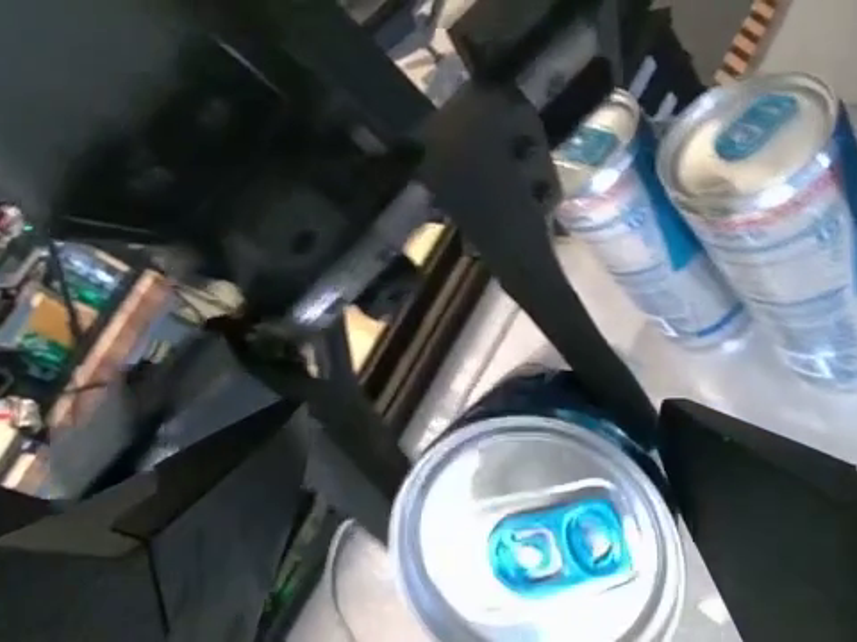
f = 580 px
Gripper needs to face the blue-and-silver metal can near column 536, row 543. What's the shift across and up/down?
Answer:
right: 0.7 centimeters; down: 1.6 centimeters
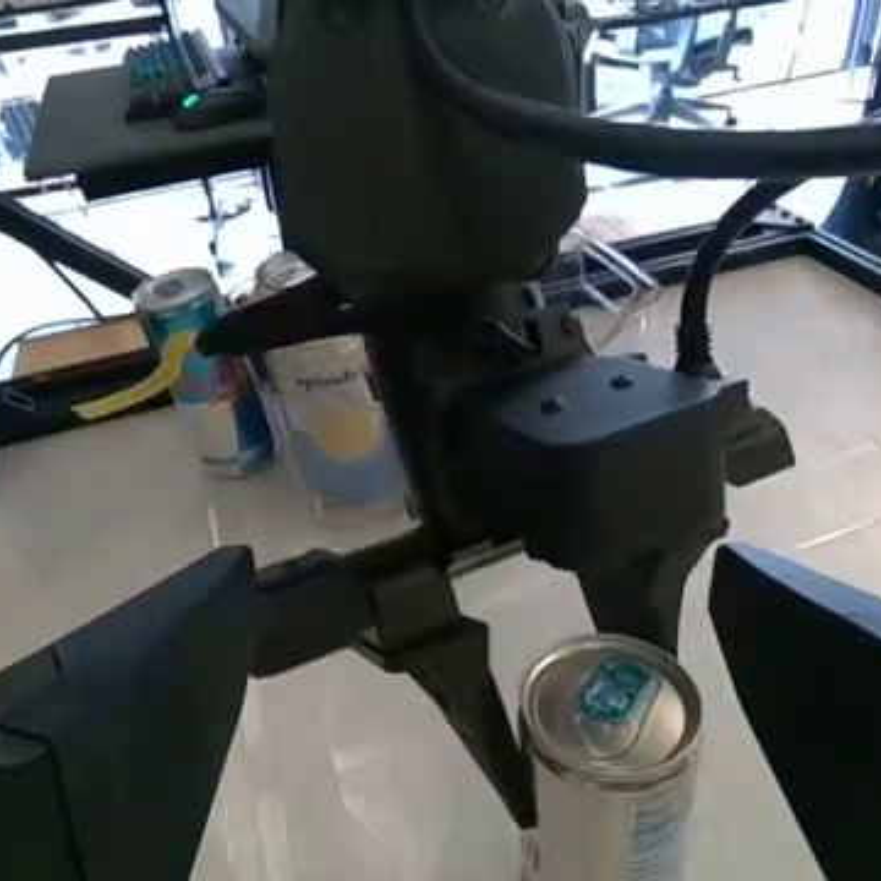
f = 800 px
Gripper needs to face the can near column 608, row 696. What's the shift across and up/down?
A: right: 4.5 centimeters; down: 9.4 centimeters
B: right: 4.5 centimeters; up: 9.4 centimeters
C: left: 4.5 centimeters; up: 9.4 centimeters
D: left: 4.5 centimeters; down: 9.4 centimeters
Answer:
A
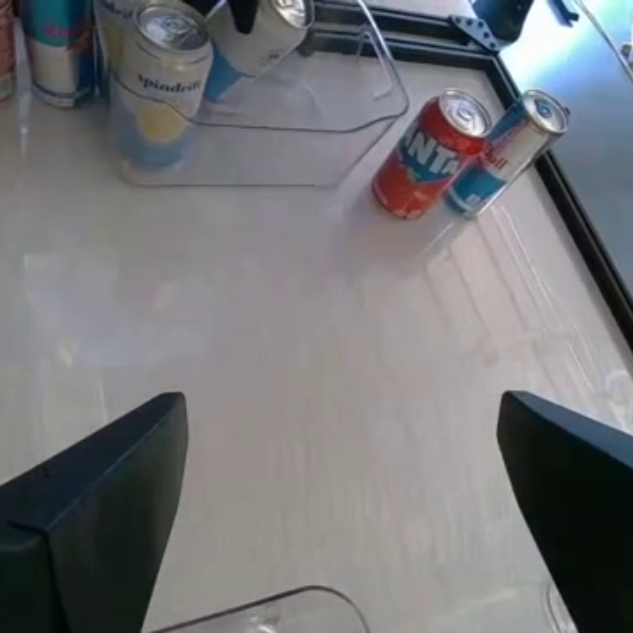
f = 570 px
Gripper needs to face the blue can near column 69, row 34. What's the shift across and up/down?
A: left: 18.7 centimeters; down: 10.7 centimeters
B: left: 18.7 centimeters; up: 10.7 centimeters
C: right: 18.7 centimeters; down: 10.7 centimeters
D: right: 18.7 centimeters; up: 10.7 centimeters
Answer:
B
